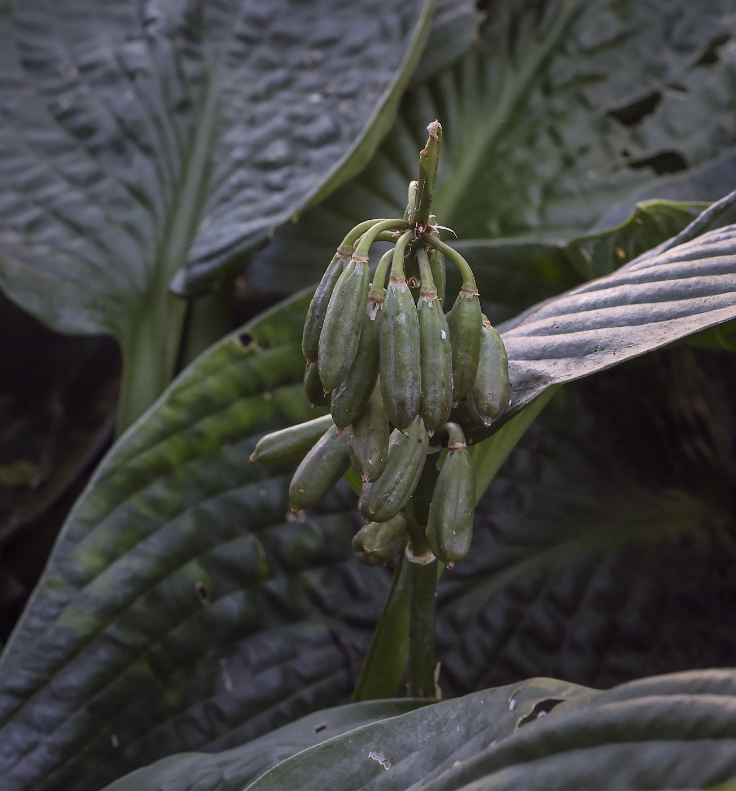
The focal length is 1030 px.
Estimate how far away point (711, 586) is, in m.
0.389
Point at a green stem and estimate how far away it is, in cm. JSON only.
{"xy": [421, 630], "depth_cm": 27.0}
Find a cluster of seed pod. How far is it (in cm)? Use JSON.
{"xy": [393, 387], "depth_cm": 22.8}
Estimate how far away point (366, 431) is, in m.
0.240
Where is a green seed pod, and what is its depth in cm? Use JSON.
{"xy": [399, 346], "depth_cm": 22.8}
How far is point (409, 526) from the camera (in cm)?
25.8
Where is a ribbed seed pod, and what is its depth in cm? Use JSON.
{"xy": [434, 353], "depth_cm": 23.0}
